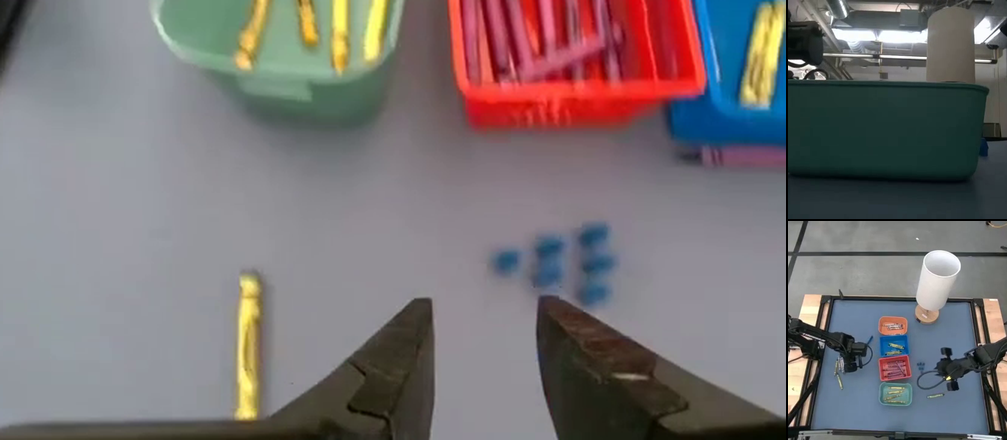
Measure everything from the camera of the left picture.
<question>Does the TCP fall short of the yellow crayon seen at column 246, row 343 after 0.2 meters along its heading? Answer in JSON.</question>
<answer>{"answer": false}</answer>
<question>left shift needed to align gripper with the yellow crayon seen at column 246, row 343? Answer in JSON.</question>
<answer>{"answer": true}</answer>
